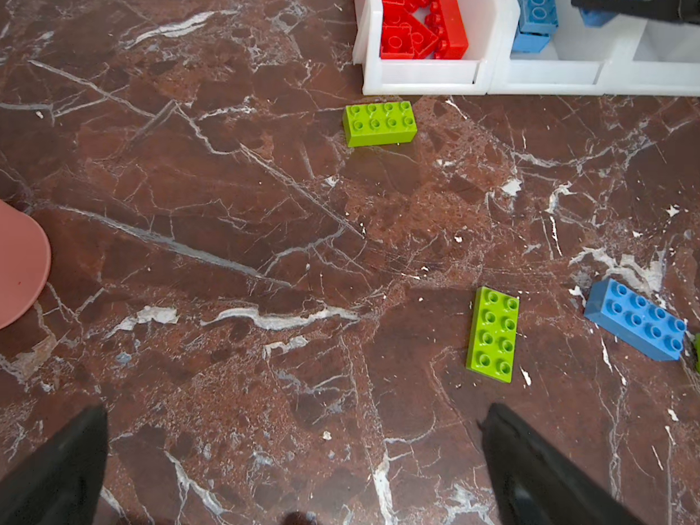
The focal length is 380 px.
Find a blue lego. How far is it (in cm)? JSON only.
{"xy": [640, 323], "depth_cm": 30.0}
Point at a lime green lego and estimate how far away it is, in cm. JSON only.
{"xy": [377, 123], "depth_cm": 35.1}
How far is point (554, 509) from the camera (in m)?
0.069
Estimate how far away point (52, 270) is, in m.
0.310
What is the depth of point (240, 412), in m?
0.283
